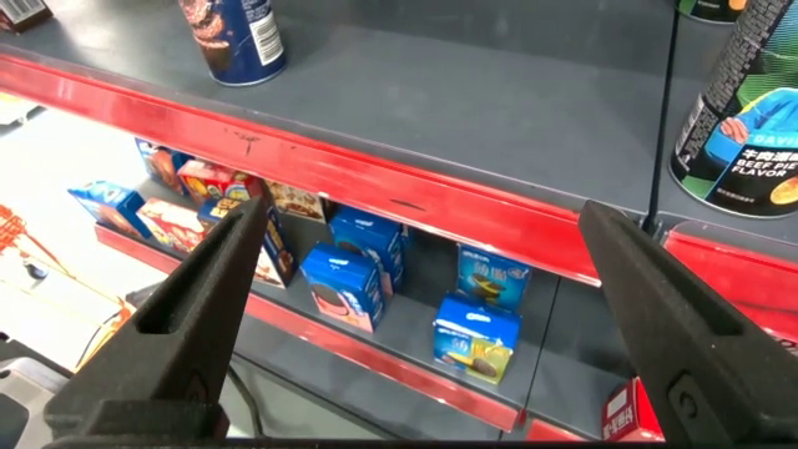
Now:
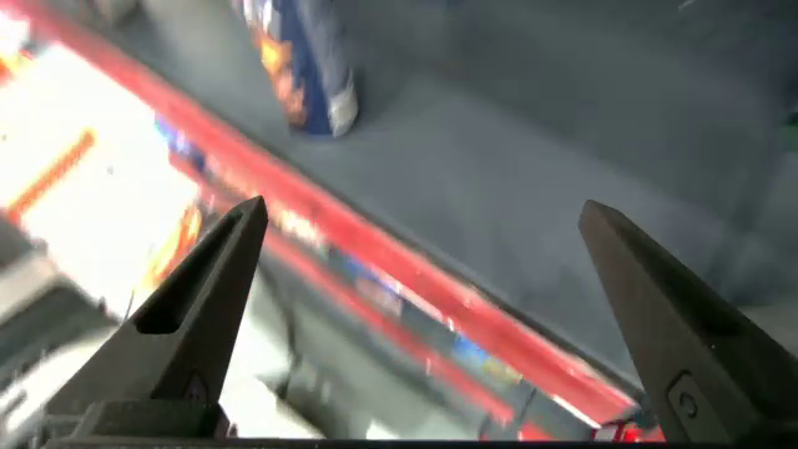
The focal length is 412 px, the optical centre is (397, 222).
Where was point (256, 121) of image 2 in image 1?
[177, 79]
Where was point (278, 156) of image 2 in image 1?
[204, 101]
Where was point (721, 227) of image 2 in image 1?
[655, 79]
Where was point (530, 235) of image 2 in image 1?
[478, 114]
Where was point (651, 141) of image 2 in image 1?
[569, 34]
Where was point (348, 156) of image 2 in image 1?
[279, 89]
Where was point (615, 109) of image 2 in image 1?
[530, 19]
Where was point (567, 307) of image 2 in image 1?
[533, 162]
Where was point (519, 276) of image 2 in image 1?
[476, 147]
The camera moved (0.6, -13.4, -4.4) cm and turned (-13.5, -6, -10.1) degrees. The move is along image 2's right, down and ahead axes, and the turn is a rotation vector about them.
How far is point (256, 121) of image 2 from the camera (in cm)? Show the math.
Match in image 1: (177, 79)
Lens distortion: small
Corrected for the turn = (177, 79) rotated by (13.5, 6, 10.1) degrees = (244, -69)
Shift in y = -69 - 121 = -190 px
Pixels from centre = -69 - 222 = -291 px
Depth = (focal length · move down - pixels from centre · move ahead) / shift = (412 · (-13.4) - (-291) · (-4.4)) / (-190) = (-5520.8 - 1280.4) / (-190) = -6801.2 / (-190) = 35.8 cm
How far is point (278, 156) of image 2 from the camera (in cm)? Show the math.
Match in image 1: (204, 101)
Lens distortion: small
Corrected for the turn = (204, 101) rotated by (13.5, 6, 10.1) degrees = (270, -38)
Shift in y = -38 - 156 = -194 px
Pixels from centre = -38 - 222 = -260 px
Depth = (focal length · move down - pixels from centre · move ahead) / shift = (412 · (-13.4) - (-260) · (-4.4)) / (-194) = (-5520.8 - 1144) / (-194) = -6664.8 / (-194) = 34.4 cm
